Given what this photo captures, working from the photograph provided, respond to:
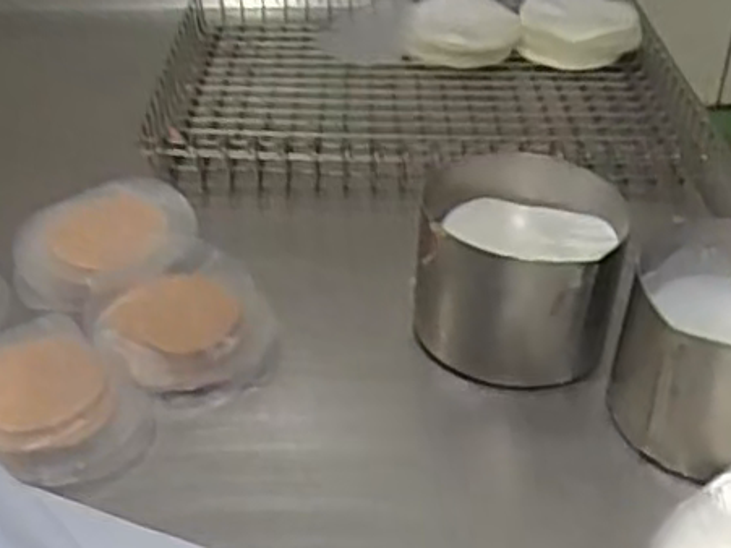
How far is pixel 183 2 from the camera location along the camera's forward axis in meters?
1.157

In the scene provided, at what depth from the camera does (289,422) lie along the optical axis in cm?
66.1

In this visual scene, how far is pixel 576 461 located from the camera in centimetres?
63.1

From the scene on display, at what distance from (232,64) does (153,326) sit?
446 millimetres

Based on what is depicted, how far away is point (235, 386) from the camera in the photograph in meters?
0.683

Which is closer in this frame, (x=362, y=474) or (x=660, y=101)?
(x=362, y=474)

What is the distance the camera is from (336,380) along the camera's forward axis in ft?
2.300

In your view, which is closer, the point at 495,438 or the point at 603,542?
the point at 603,542

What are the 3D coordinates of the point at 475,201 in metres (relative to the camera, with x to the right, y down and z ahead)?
(0.079, -0.052, 0.716)

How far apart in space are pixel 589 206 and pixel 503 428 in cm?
18.0

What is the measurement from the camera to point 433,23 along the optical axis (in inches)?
42.89

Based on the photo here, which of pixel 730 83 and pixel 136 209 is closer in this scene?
pixel 136 209

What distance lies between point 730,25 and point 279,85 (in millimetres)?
2021

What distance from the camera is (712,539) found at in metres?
0.535

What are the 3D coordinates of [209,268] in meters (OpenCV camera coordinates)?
(-0.111, -0.004, 0.723)

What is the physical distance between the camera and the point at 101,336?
27.12 inches

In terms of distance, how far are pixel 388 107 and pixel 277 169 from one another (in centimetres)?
13.0

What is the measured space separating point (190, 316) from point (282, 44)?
474 millimetres

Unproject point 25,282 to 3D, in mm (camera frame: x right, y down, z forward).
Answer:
(-254, 7, 757)

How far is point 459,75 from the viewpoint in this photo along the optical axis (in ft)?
3.436

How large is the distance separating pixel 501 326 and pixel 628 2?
57.4 cm

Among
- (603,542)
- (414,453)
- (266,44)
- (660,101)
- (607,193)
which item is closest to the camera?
(603,542)

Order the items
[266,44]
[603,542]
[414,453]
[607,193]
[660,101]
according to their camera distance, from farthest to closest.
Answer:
[266,44] → [660,101] → [607,193] → [414,453] → [603,542]
